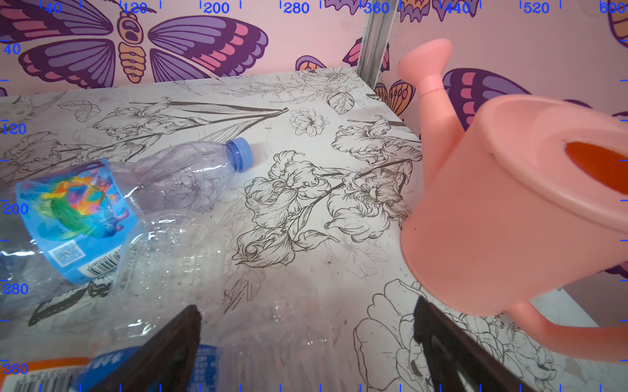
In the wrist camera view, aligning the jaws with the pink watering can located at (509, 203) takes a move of 10 cm to the right and 4 cm up.
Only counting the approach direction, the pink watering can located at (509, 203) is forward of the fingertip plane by 3 cm.
